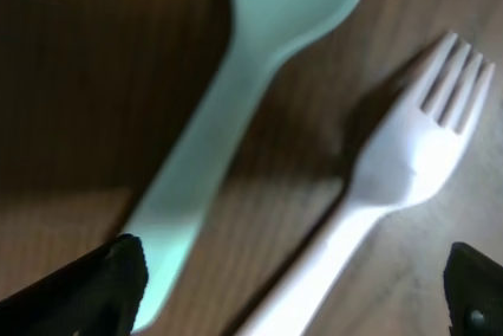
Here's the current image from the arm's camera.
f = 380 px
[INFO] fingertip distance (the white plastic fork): 0.05 m.
